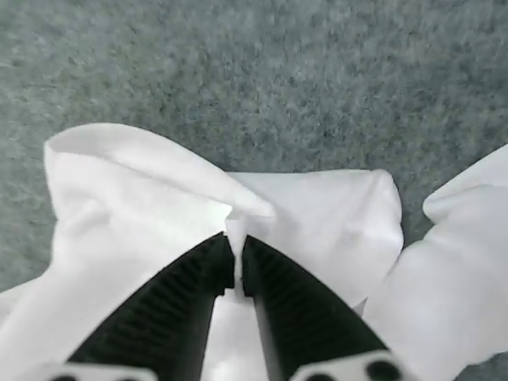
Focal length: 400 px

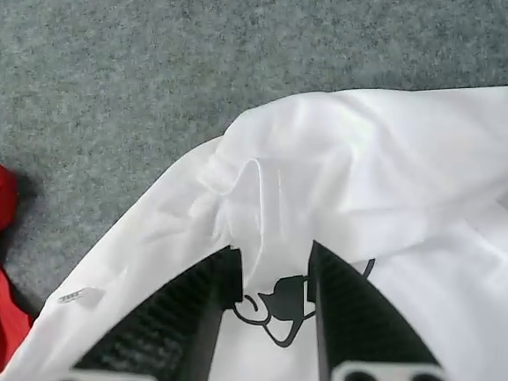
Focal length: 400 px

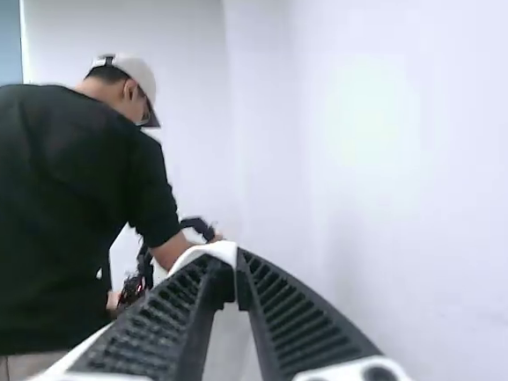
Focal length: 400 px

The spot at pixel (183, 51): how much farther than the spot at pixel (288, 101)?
35.3cm
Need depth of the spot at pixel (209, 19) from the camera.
147.3cm
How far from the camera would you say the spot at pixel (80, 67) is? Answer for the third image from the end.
17.7cm
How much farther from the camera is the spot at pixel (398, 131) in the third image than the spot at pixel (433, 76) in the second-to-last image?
50.5cm
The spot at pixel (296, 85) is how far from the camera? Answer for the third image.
108.9cm
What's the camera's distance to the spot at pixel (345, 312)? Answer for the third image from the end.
9.6cm
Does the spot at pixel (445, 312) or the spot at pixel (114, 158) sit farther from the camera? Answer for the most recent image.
the spot at pixel (114, 158)
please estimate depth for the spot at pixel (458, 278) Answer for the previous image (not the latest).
16.2cm
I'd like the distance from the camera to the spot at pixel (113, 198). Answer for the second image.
28.9cm
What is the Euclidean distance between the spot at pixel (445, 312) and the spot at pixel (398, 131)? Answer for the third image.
31.4cm
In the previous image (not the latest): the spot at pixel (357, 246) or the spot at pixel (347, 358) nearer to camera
the spot at pixel (347, 358)
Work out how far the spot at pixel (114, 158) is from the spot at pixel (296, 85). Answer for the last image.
55.8cm
